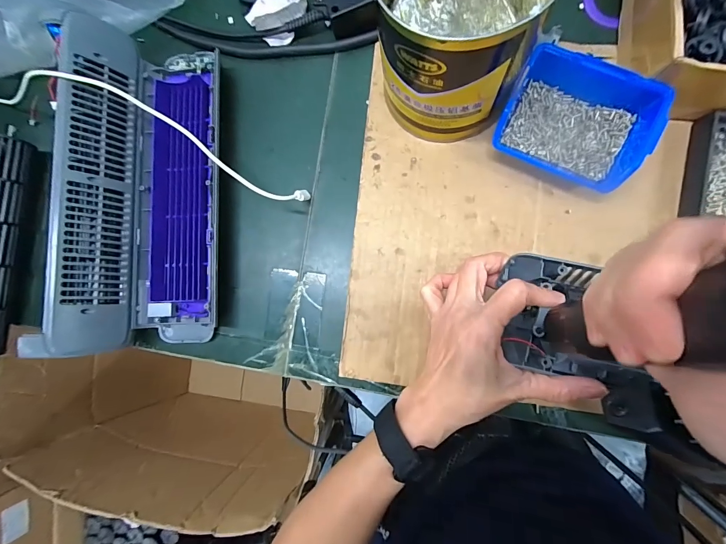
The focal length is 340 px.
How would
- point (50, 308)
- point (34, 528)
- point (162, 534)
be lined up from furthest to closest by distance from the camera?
point (162, 534)
point (34, 528)
point (50, 308)

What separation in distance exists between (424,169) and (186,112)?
0.246 meters

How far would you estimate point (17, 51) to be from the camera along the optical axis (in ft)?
1.113

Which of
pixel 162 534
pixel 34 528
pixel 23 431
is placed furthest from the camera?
pixel 162 534

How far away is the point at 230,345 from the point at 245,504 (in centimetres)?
40.2

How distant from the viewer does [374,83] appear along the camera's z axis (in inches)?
13.14

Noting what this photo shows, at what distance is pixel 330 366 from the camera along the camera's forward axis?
0.319m

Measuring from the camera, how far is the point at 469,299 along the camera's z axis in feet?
0.864

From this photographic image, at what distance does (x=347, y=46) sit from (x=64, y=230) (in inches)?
12.10

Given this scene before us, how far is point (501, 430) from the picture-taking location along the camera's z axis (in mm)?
355

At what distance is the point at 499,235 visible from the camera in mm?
310

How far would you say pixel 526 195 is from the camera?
30.9cm

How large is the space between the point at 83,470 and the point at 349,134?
74.1cm

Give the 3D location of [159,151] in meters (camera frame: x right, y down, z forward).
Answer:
(-0.199, -0.118, 0.332)

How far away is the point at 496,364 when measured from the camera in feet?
0.793

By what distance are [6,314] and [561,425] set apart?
1.766 ft

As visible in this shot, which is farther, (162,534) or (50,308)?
(162,534)

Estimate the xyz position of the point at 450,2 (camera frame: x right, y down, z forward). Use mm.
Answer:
(71, -219, 277)

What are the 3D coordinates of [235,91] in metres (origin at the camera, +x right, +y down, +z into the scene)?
(-0.134, -0.189, 0.357)

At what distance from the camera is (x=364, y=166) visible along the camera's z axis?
0.328 m

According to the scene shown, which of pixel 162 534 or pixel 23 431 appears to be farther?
pixel 162 534

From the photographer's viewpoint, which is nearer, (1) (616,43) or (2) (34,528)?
(1) (616,43)

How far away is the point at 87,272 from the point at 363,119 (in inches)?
11.20
